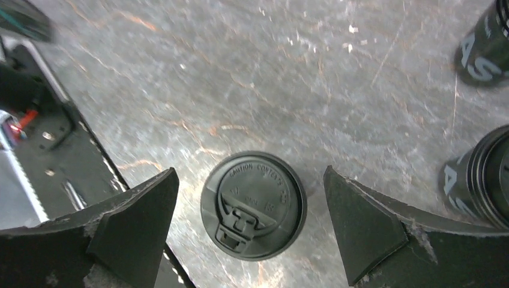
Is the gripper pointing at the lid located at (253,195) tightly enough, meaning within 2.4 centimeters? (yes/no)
no

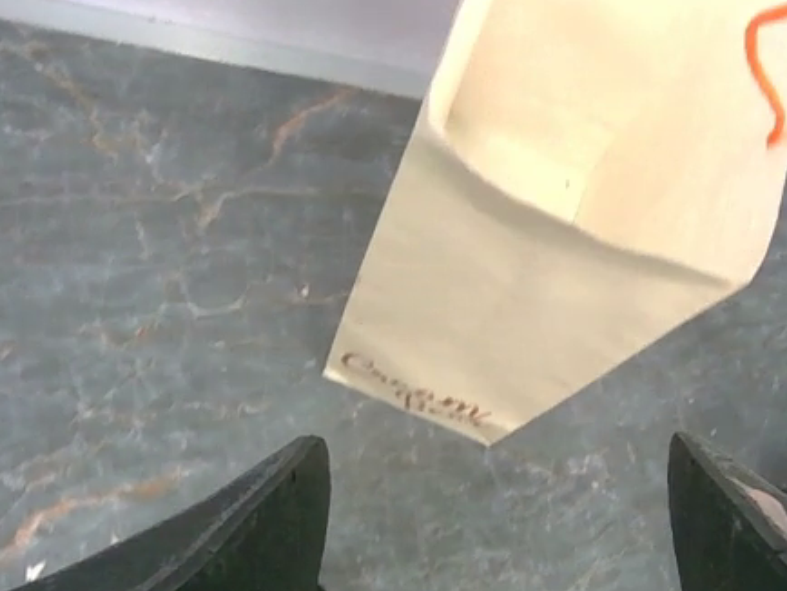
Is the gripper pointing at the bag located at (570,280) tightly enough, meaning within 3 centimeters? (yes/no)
no

